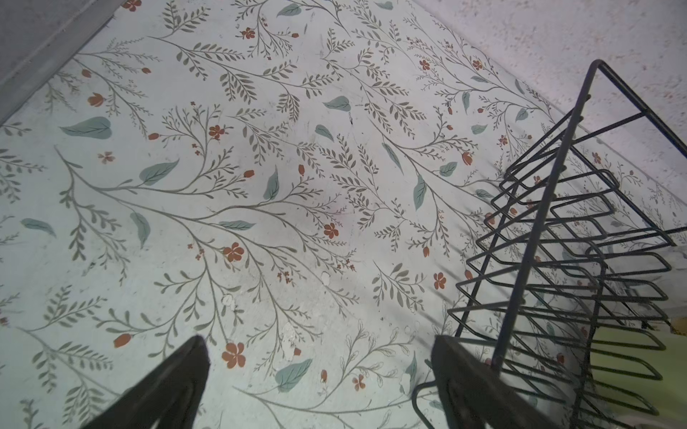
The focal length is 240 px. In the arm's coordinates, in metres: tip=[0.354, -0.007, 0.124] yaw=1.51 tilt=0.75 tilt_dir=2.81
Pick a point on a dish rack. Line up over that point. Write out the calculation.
Dish rack: pixel (561, 255)
Going straight down, the gripper lands at: (286, 311)
Error right in the picture ≈ 0.354 m
Error up in the picture ≈ 0.052 m
Picture right, in the arm's axes = (cos(yaw), sin(yaw)) = (cos(1.51), sin(1.51)) = (0.061, 0.998)
Picture up, in the arm's axes = (-sin(yaw), cos(yaw)) = (-0.998, 0.061)
Move = error right × picture right + error up × picture up = 0.354 × (0.061, 0.998) + 0.052 × (-0.998, 0.061) = (-0.030, 0.356) m
Goal = tip + move = (0.354, -0.007) + (-0.030, 0.356) = (0.324, 0.349) m
Length of the move = √((-0.030)² + 0.356²) = 0.357 m
Already lined up (within 0.02 m)? 0.357 ≥ 0.02, so no
